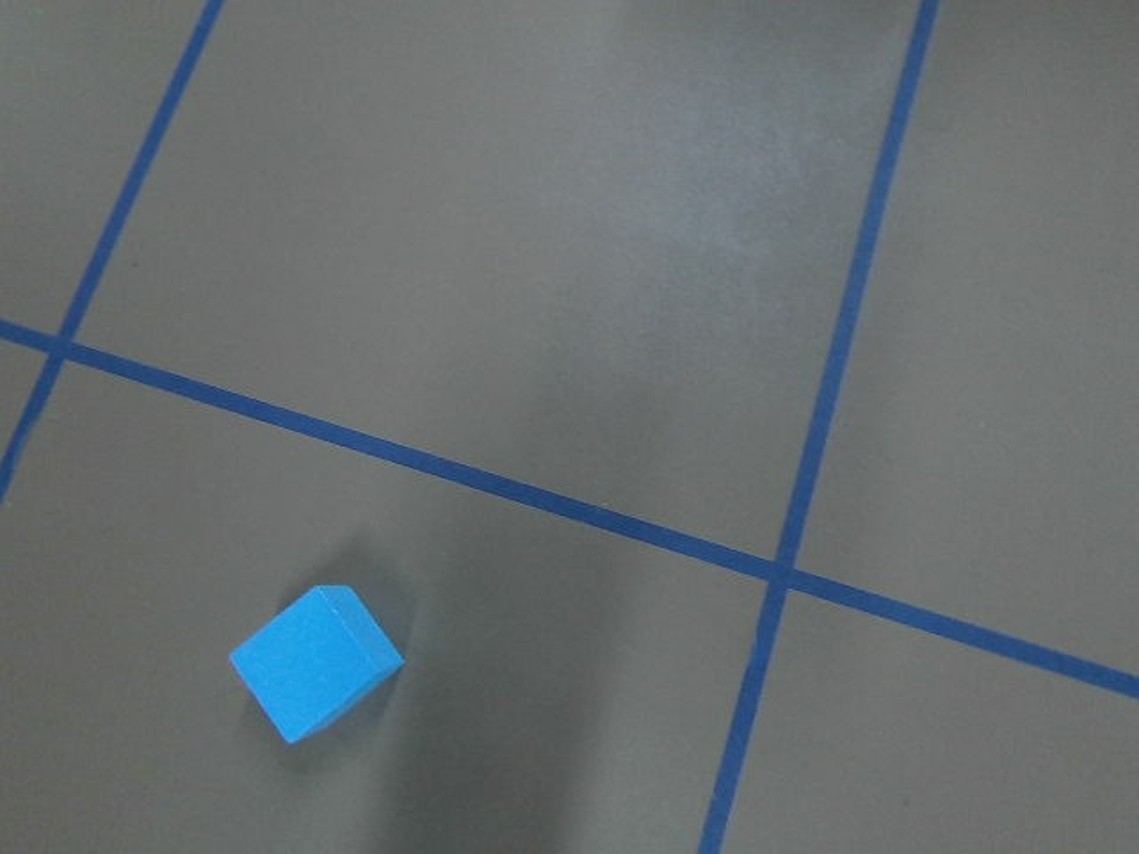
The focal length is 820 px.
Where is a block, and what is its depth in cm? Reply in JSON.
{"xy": [323, 653], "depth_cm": 35.8}
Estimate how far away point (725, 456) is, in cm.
42.2
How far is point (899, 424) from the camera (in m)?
0.42
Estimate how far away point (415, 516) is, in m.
0.42
